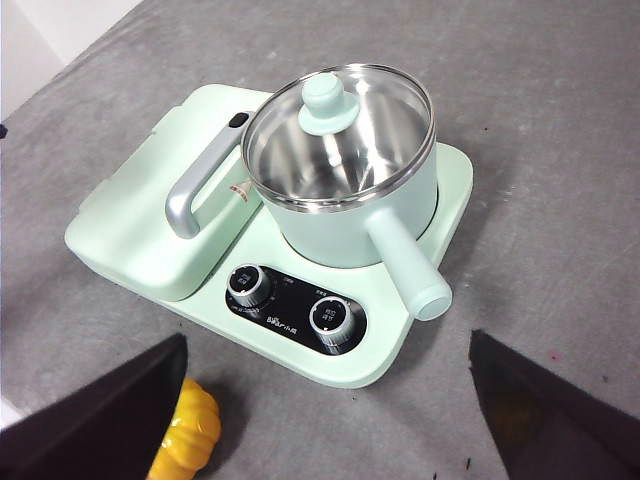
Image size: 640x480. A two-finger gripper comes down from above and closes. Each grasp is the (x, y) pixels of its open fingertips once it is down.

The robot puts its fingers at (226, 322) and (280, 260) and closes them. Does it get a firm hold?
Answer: No

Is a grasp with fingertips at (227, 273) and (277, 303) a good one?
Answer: Yes

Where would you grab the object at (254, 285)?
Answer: [[228, 262], [280, 312]]

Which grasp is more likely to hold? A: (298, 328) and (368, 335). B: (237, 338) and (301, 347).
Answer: A

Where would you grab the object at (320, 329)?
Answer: [[307, 321], [362, 322]]

